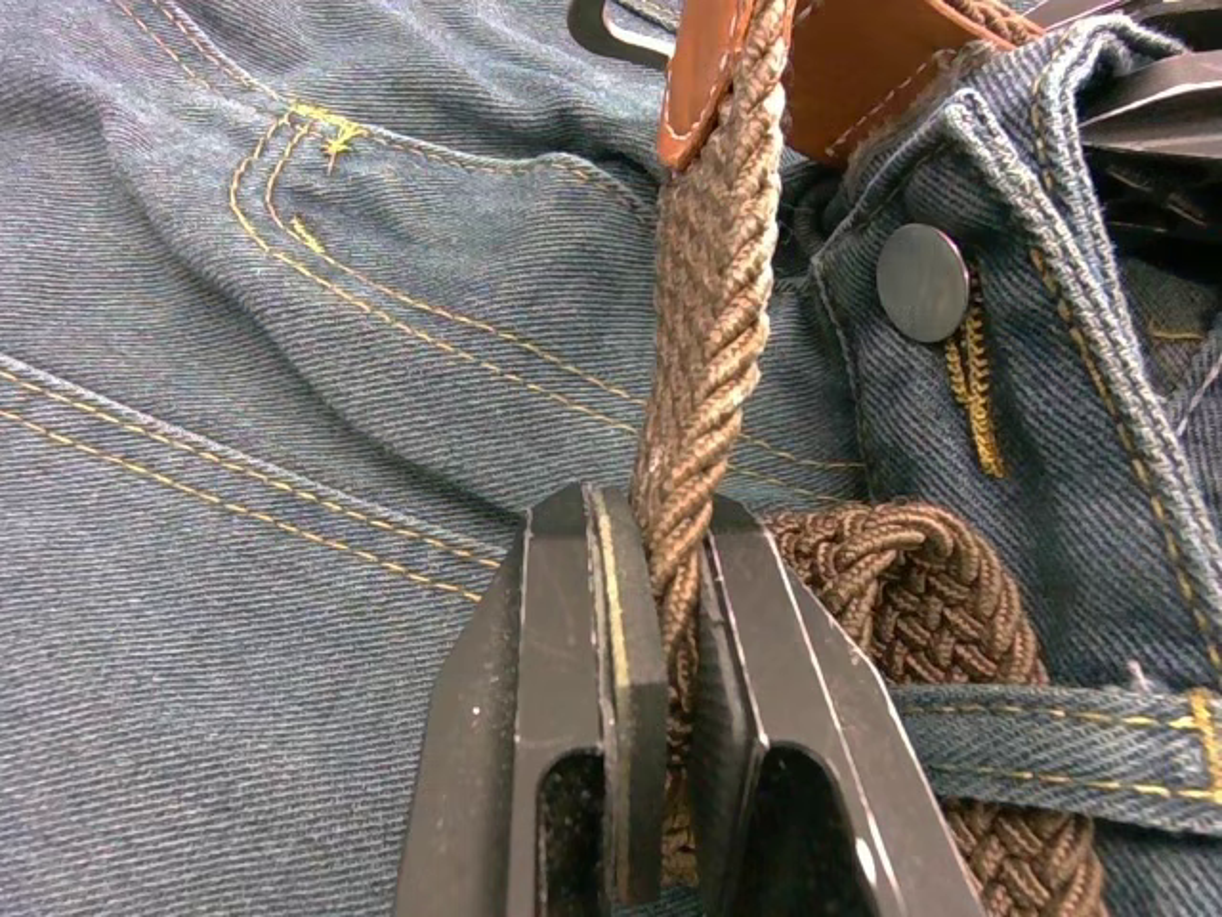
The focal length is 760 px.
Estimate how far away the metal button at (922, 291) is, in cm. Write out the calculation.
Physical size ≈ 1.7 cm
Endpoints: (922, 224), (922, 342)
Size in pixels = 342 - 224 = 118 px
Distance from the camera = focal length * physical size / size in pixels = 760 * 1.7 / 118 = 10.9 cm
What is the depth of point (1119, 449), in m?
0.085
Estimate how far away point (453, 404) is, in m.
0.107
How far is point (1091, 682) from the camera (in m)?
0.086
